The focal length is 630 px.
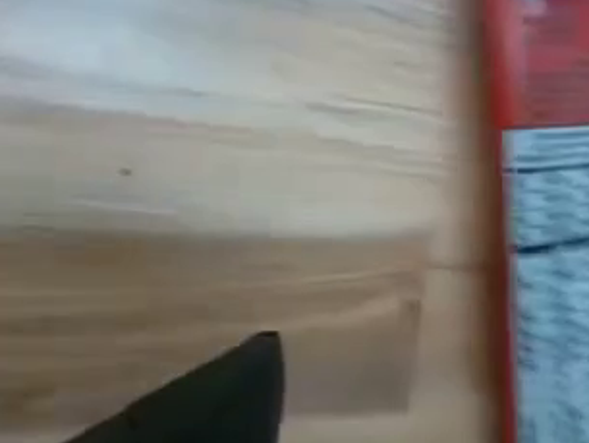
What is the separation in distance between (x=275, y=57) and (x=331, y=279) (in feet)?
0.14

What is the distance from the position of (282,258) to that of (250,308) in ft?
0.04

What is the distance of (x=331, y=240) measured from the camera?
0.12 metres

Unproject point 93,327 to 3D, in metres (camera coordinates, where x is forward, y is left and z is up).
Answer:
(0.106, 0.032, -0.017)

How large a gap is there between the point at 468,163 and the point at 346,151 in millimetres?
31

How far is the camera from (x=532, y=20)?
0.14m

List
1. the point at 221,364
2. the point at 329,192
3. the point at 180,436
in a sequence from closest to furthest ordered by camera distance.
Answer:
1. the point at 180,436
2. the point at 221,364
3. the point at 329,192

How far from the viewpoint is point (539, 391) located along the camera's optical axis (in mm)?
144

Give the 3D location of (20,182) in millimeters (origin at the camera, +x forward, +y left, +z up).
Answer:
(100, 40, 6)

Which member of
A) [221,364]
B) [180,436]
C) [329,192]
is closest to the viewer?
[180,436]

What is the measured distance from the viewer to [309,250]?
4.79 inches

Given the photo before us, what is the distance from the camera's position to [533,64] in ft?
0.46

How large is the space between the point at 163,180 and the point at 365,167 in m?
0.04

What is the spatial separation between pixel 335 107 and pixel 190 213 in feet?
0.11

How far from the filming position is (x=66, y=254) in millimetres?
104

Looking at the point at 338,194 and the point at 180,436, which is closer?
the point at 180,436

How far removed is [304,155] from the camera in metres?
0.12

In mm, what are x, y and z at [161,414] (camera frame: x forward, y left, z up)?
(75, 15, -22)

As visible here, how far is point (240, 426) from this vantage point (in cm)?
8.4

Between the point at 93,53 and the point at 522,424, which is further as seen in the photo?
the point at 522,424

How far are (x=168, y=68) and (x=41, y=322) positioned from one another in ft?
0.15

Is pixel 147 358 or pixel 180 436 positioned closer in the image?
pixel 180 436

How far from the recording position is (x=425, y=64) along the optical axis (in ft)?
0.43
